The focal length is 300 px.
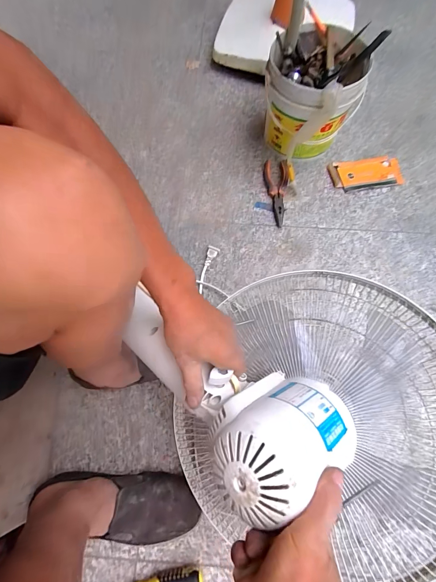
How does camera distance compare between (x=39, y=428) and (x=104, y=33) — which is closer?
(x=39, y=428)

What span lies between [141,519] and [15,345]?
37.6 centimetres

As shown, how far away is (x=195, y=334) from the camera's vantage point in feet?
1.025

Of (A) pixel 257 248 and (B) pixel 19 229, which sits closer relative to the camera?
(B) pixel 19 229

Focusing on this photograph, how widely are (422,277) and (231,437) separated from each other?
22.05 inches

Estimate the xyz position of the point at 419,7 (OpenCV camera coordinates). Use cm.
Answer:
(56.0, -78.6, 82.0)

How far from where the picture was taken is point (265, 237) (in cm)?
65.8

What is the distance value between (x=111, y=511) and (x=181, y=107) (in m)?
0.877

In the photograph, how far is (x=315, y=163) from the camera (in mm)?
713

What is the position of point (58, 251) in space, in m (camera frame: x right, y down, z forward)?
(-0.077, -0.019, 0.144)

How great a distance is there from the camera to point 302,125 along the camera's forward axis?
0.589 metres

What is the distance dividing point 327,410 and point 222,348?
12.5 centimetres

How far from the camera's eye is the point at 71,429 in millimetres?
527

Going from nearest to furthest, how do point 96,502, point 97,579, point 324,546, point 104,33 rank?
point 324,546
point 96,502
point 97,579
point 104,33

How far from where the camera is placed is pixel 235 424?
0.876 ft

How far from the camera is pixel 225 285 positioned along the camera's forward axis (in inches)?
24.39

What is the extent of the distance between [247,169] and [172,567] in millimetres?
781

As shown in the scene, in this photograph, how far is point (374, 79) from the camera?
766 mm

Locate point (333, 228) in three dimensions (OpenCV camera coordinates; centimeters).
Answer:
(25.5, -13.8, 65.4)

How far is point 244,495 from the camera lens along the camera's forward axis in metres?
0.242

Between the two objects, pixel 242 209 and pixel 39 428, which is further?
pixel 242 209

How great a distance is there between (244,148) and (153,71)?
35.5 centimetres

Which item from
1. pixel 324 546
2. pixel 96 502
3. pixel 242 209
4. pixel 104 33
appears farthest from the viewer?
pixel 104 33
